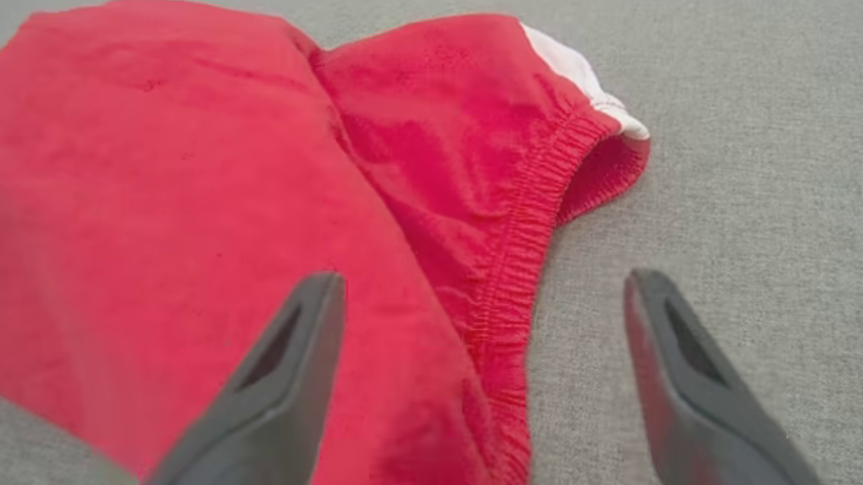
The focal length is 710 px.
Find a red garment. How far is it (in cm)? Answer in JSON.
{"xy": [183, 158], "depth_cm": 19.4}
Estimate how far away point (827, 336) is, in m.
0.21
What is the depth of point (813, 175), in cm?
25.6
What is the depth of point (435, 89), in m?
0.26
